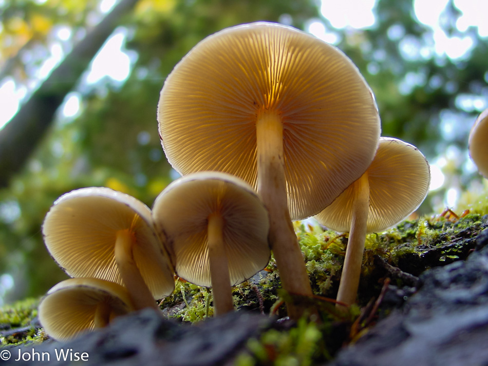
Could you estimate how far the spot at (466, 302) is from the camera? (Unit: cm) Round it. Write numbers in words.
Seven centimetres.
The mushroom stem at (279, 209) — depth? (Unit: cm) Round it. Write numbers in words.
Ten centimetres.
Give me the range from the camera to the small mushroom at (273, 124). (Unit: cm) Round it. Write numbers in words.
Eleven centimetres.
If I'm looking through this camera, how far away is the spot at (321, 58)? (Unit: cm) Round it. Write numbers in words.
Nine centimetres.
